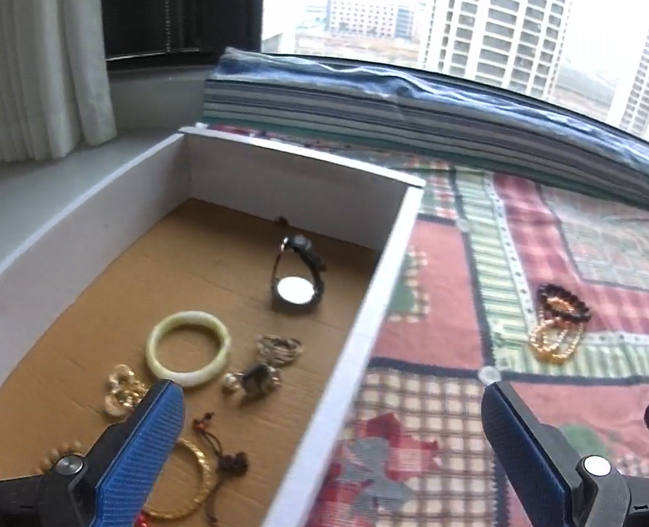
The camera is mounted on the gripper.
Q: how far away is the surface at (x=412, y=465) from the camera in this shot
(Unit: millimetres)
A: 264 mm
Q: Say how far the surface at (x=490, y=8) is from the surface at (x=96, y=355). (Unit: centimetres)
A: 87.7 cm
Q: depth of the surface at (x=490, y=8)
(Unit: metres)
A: 0.611 m
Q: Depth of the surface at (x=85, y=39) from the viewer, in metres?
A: 0.531 m
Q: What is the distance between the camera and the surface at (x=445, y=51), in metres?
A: 0.691 m
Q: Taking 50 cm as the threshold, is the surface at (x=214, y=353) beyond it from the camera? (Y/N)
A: N
